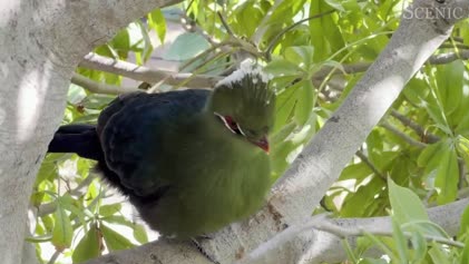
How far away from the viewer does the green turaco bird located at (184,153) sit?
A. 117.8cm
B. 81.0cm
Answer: A. 117.8cm
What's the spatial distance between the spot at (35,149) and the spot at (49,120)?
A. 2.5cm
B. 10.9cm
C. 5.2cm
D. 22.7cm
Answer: A. 2.5cm
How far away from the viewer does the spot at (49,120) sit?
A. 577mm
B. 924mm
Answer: B. 924mm
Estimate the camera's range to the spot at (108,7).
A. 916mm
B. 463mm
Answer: A. 916mm
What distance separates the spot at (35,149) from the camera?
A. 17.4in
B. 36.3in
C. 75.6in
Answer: B. 36.3in
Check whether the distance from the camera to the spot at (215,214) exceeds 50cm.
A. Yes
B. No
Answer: A. Yes
